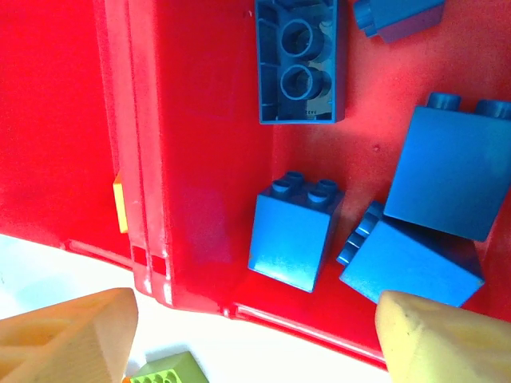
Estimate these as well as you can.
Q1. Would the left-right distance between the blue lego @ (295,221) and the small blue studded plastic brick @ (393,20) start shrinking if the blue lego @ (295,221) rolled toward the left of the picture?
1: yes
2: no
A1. 2

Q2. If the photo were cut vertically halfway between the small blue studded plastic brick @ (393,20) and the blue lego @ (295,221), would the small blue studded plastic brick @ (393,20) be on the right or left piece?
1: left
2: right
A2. 2

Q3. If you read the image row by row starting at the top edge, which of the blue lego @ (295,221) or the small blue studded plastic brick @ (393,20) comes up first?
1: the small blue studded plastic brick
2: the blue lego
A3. 1

